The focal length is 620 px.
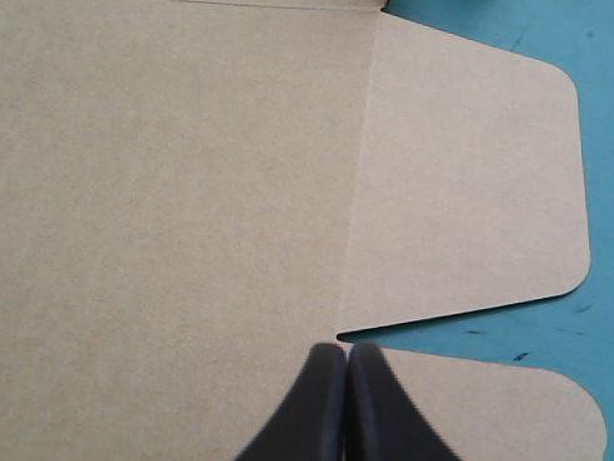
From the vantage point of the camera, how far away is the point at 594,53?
0.305 m

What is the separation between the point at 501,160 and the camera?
0.277 meters

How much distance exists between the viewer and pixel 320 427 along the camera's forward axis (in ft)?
0.285

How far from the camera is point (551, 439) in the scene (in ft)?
0.706

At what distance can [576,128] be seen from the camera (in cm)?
28.2

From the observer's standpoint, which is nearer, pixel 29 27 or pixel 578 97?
pixel 578 97

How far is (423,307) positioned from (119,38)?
21.7cm

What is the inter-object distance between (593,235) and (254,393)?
0.498 ft

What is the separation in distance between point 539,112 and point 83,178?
0.214 m

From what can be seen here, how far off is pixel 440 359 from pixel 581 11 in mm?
208

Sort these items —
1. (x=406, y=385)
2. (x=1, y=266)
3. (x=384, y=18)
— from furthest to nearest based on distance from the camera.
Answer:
(x=384, y=18) → (x=1, y=266) → (x=406, y=385)

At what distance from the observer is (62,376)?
0.243m

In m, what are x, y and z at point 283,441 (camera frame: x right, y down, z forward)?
(-0.003, 0.028, 0.084)

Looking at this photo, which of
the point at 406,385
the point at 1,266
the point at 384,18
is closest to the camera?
the point at 406,385

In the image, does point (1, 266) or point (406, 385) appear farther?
point (1, 266)

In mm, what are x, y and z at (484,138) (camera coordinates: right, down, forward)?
(82, -43, 284)

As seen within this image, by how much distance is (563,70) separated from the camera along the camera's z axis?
0.301 metres

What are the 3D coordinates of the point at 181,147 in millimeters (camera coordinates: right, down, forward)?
(-59, -39, 296)

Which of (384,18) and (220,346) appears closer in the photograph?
(220,346)

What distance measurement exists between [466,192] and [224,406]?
135mm

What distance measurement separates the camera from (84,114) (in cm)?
31.0

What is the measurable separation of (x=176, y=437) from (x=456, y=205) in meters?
0.146

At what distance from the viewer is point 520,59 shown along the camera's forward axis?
307 millimetres
